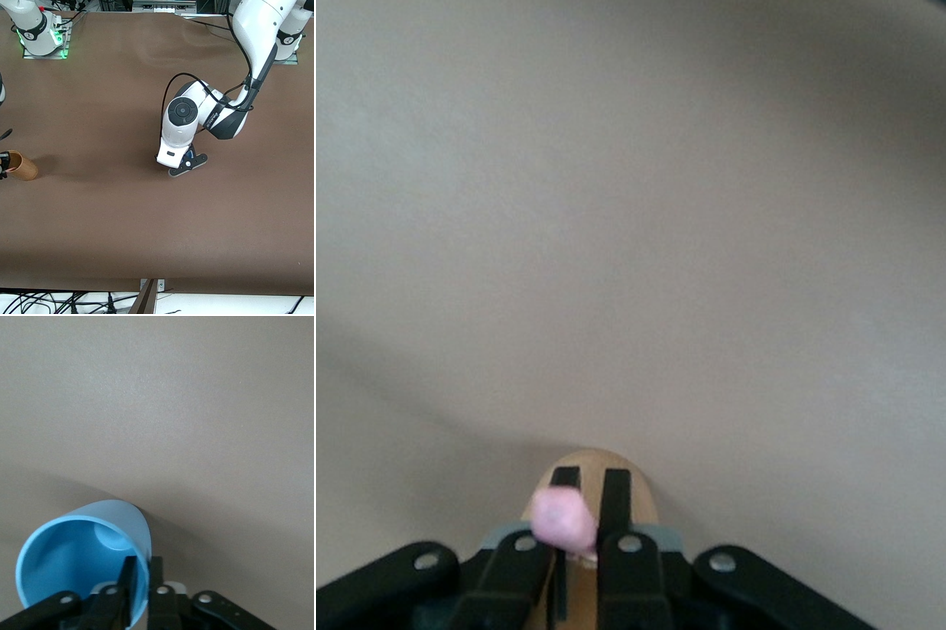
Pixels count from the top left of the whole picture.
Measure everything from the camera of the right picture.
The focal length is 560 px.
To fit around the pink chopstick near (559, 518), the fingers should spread 15 millimetres.
